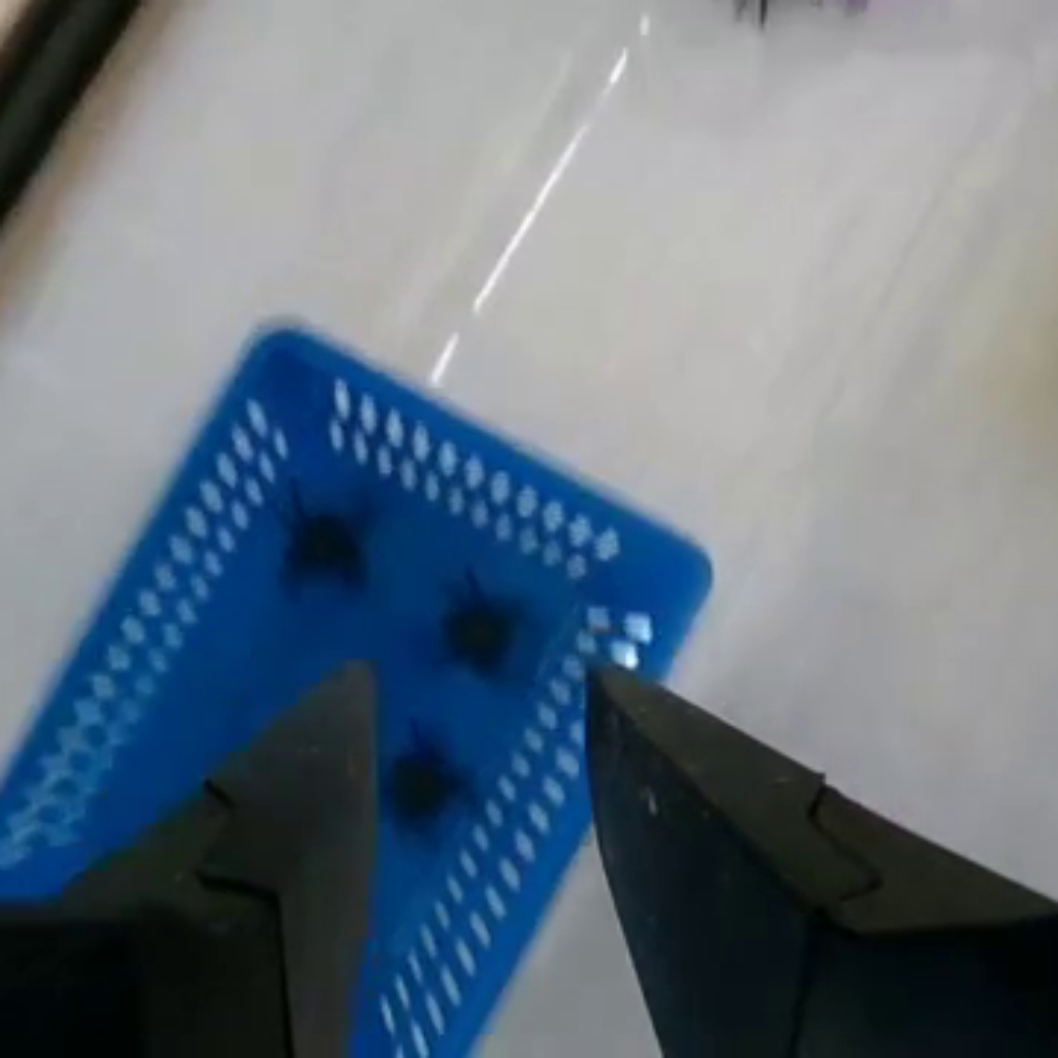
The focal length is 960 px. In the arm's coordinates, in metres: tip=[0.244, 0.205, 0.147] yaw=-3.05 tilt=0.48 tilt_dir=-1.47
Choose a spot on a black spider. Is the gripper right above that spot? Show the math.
Black spider: at (427, 783)
Spot straight below the gripper: (442, 679)
Offset right in the picture ~ -0.005 m
Offset up in the picture ~ -0.028 m
Picture right, in the arm's axes = (cos(yaw), sin(yaw)) = (cos(-3.05), sin(-3.05)) = (-0.996, -0.091)
Picture up, in the arm's axes = (-sin(yaw), cos(yaw)) = (0.091, -0.996)
Move = offset right * picture right + offset up * picture up = -0.005 * (-0.996, -0.091) + (-0.028) * (0.091, -0.996) = (0.002, 0.028) m
Target = tip + move = (0.244, 0.205) + (0.002, 0.028) = (0.246, 0.233) m
Distance to move = sqrt(0.002**2 + 0.028**2) = 0.028 m
Lined up (within 0.02 m)? 0.028 >= 0.02, so no
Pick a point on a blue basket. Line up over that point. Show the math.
Blue basket: at (492, 539)
Spot straight below the gripper: (442, 679)
Offset right in the picture ~ 0.013 m
Offset up in the picture ~ 0.036 m
Picture right, in the arm's axes = (cos(yaw), sin(yaw)) = (cos(-3.05), sin(-3.05)) = (-0.996, -0.091)
Picture up, in the arm's axes = (-sin(yaw), cos(yaw)) = (0.091, -0.996)
Move = offset right * picture right + offset up * picture up = 0.013 * (-0.996, -0.091) + 0.036 * (0.091, -0.996) = (-0.010, -0.037) m
Target = tip + move = (0.244, 0.205) + (-0.010, -0.037) = (0.234, 0.168) m
Distance to move = sqrt((-0.010)**2 + (-0.037)**2) = 0.038 m
Lined up already (within 0.02 m)? 0.038 >= 0.02, so no
